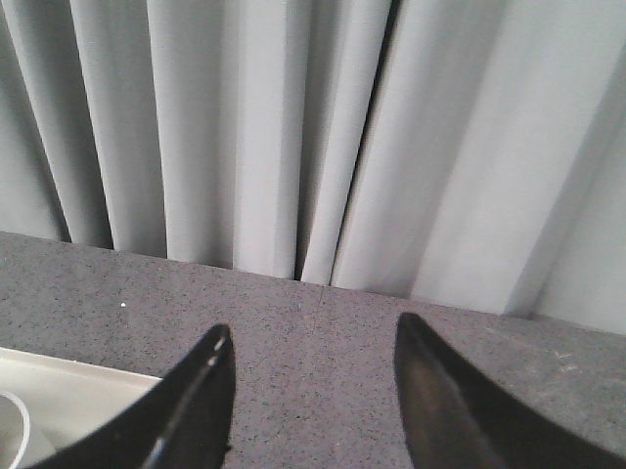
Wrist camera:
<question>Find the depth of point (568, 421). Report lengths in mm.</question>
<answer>521 millimeters</answer>
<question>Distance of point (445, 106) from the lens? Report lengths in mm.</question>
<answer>547 millimeters</answer>
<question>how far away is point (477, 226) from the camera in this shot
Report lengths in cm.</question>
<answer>61.6 centimeters</answer>
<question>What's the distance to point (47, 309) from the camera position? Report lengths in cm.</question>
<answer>59.6 centimeters</answer>
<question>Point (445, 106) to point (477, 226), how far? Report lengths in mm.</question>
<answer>164 millimeters</answer>
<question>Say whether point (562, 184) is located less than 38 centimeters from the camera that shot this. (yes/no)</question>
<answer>No</answer>
